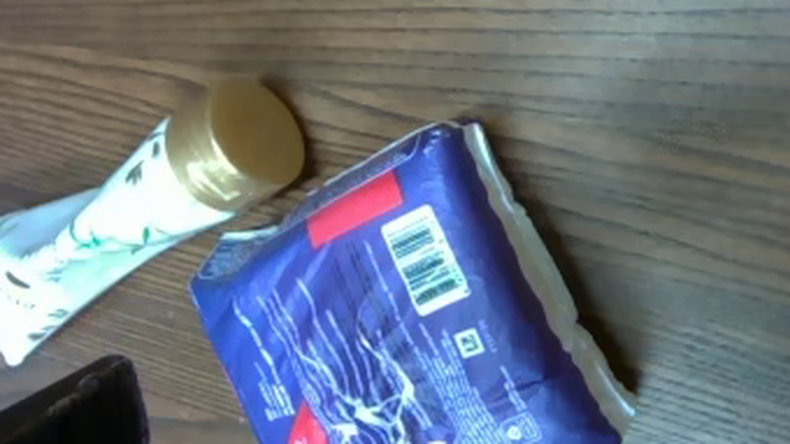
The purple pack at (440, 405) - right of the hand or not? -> no
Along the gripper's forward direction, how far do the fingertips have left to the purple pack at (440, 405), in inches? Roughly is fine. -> 5
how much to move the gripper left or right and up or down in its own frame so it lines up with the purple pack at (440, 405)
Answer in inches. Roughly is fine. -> 1 left, 5 down
